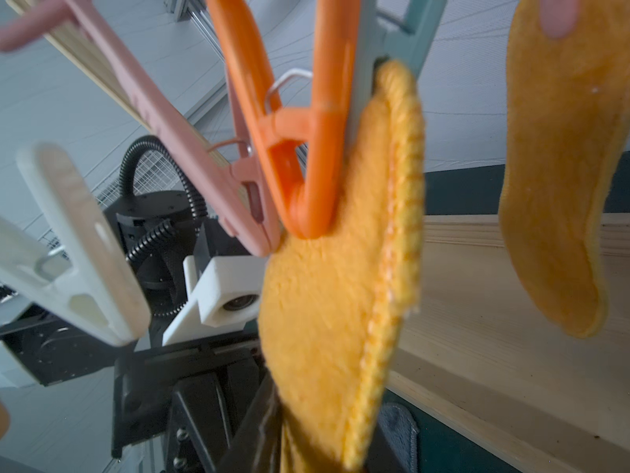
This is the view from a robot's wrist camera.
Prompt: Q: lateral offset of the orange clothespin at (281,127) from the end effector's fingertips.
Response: 6 mm left.

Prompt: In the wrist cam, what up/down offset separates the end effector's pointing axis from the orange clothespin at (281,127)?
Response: Move 81 mm up.

